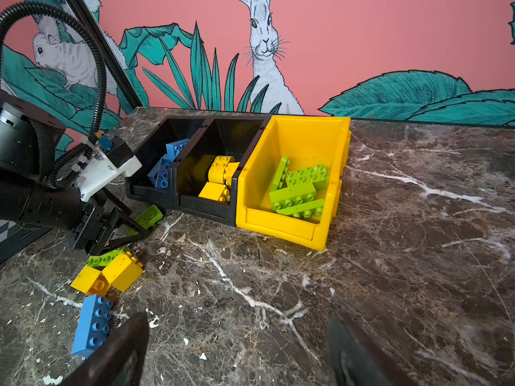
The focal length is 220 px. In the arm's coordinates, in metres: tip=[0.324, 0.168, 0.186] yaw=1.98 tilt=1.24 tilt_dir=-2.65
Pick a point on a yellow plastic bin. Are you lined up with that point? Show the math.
Yellow plastic bin: pixel (313, 140)
Spot straight below the gripper: (277, 379)
Gap right in the image ≈ 0.104 m
Gap up in the image ≈ 0.278 m
Image right, in the arm's axes = (cos(yaw), sin(yaw)) = (cos(1.98), sin(1.98)) = (-0.398, 0.917)
Image up, in the arm's axes = (-sin(yaw), cos(yaw)) = (-0.917, -0.398)
Move = gap right · image right + gap up · image up = 0.104 · (-0.398, 0.917) + 0.278 · (-0.917, -0.398) = (-0.296, -0.015) m
New position = tip + move = (0.324, 0.168) + (-0.296, -0.015) = (0.028, 0.153) m
Distance to move = √((-0.296)² + (-0.015)²) = 0.296 m
Lined up (within 0.02 m)? 0.296 ≥ 0.02, so no
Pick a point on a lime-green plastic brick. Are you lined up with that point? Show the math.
Lime-green plastic brick: pixel (295, 195)
Spot straight below the gripper: (277, 379)
Gap right in the image ≈ 0.058 m
Gap up in the image ≈ 0.186 m
Image right, in the arm's axes = (cos(yaw), sin(yaw)) = (cos(1.98), sin(1.98)) = (-0.398, 0.917)
Image up, in the arm's axes = (-sin(yaw), cos(yaw)) = (-0.917, -0.398)
Move = gap right · image right + gap up · image up = 0.058 · (-0.398, 0.917) + 0.186 · (-0.917, -0.398) = (-0.194, -0.021) m
New position = tip + move = (0.324, 0.168) + (-0.194, -0.021) = (0.130, 0.147) m
Distance to move = √((-0.194)² + (-0.021)²) = 0.195 m
Lined up (within 0.02 m)? 0.195 ≥ 0.02, so no
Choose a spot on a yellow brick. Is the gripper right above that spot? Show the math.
Yellow brick: pixel (121, 272)
Spot straight below the gripper: (277, 379)
Gap right in the image ≈ -0.202 m
Gap up in the image ≈ 0.118 m
Image right, in the arm's axes = (cos(yaw), sin(yaw)) = (cos(1.98), sin(1.98)) = (-0.398, 0.917)
Image up, in the arm's axes = (-sin(yaw), cos(yaw)) = (-0.917, -0.398)
Move = gap right · image right + gap up · image up = -0.202 · (-0.398, 0.917) + 0.118 · (-0.917, -0.398) = (-0.028, -0.232) m
New position = tip + move = (0.324, 0.168) + (-0.028, -0.232) = (0.296, -0.064) m
Distance to move = √((-0.028)² + (-0.232)²) = 0.234 m
Lined up (within 0.02 m)? 0.234 ≥ 0.02, so no
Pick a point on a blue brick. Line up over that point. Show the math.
Blue brick: pixel (91, 330)
Spot straight below the gripper: (277, 379)
Gap right in the image ≈ -0.223 m
Gap up in the image ≈ 0.051 m
Image right, in the arm's axes = (cos(yaw), sin(yaw)) = (cos(1.98), sin(1.98)) = (-0.398, 0.917)
Image up, in the arm's axes = (-sin(yaw), cos(yaw)) = (-0.917, -0.398)
Move = gap right · image right + gap up · image up = -0.223 · (-0.398, 0.917) + 0.051 · (-0.917, -0.398) = (0.042, -0.225) m
New position = tip + move = (0.324, 0.168) + (0.042, -0.225) = (0.366, -0.057) m
Distance to move = √(0.042² + (-0.225)²) = 0.229 m
Lined up before the move (within 0.02 m)? 0.229 ≥ 0.02, so no
